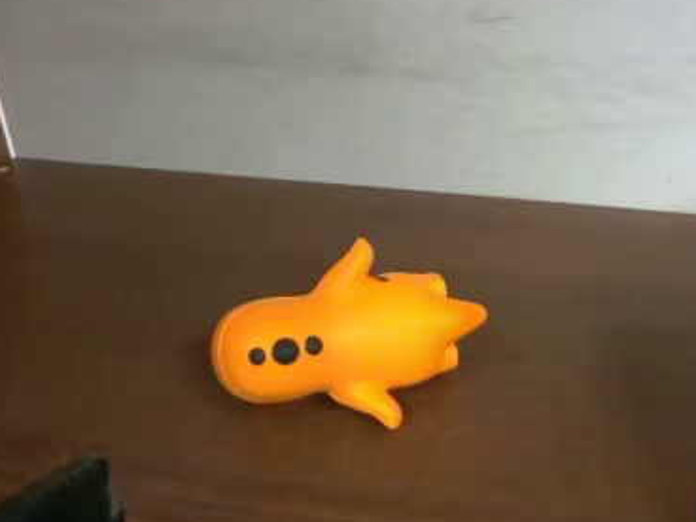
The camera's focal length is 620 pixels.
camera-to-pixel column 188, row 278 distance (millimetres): 491
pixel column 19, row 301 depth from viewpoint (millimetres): 468
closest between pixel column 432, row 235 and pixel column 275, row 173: pixel column 432, row 235
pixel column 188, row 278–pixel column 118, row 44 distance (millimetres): 293
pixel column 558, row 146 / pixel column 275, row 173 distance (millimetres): 293
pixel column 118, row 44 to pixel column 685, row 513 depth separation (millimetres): 361
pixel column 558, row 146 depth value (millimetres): 573
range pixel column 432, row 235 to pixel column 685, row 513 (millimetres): 317
